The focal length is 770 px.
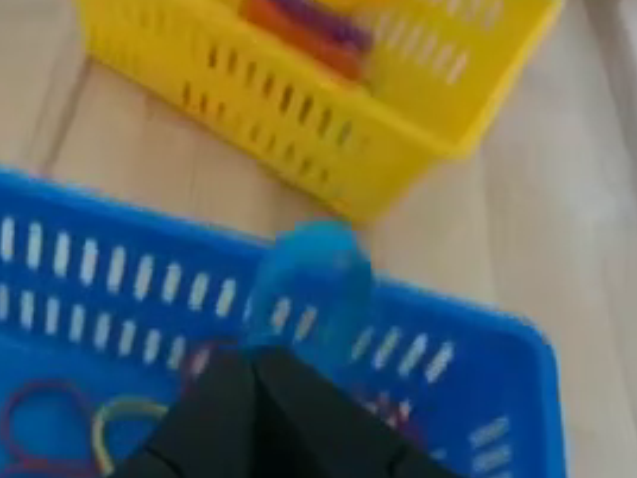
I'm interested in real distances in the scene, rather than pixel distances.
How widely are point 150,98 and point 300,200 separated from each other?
0.07 meters

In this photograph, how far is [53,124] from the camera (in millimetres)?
260

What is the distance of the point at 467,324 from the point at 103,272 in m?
0.09

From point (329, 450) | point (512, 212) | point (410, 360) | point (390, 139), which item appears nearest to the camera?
point (329, 450)

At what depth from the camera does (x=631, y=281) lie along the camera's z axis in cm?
30.2

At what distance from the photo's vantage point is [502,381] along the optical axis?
196 mm

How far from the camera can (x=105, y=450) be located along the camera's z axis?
0.629ft

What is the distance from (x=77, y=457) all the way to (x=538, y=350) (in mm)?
116

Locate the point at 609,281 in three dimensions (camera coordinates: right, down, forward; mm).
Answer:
(103, 16, 299)

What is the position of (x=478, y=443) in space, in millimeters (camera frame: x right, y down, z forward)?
(38, 50, 195)

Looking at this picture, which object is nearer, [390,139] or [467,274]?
[390,139]

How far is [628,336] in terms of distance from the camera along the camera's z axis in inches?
11.23

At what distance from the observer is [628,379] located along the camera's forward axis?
27.3 centimetres

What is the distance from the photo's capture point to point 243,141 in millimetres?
271

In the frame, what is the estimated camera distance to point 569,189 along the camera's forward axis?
32.4 centimetres

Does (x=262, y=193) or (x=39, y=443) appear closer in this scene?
(x=39, y=443)

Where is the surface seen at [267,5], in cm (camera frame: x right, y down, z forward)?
(-2.0, -8.8, 29.4)

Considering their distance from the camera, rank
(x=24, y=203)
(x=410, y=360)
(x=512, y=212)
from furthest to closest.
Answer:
(x=512, y=212) → (x=410, y=360) → (x=24, y=203)

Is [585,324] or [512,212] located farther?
[512,212]

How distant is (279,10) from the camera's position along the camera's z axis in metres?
0.29

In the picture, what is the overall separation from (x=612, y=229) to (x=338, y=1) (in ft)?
0.46

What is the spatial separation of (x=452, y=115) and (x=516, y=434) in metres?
0.17

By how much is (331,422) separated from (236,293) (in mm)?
111
